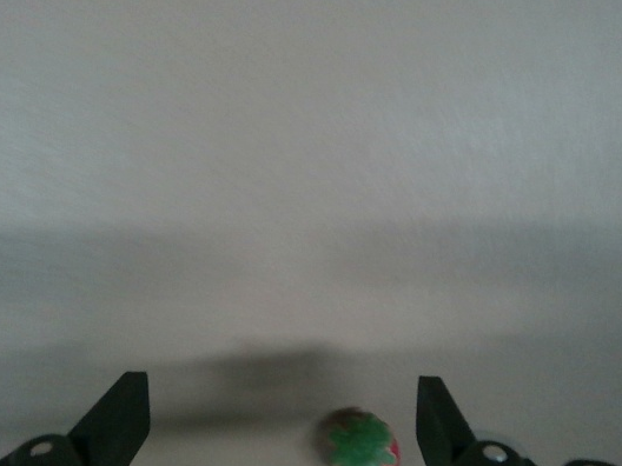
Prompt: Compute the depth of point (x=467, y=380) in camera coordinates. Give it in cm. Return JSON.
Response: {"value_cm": 22.1}

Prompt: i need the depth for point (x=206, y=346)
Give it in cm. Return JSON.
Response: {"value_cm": 20.8}

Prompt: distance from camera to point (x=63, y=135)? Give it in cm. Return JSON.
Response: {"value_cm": 19.7}

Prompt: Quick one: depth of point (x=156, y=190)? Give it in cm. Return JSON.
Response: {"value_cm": 20.2}

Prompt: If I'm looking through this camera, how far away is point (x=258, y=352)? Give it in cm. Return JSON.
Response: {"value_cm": 21.1}

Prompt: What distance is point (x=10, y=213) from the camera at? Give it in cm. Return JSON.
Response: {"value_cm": 19.7}

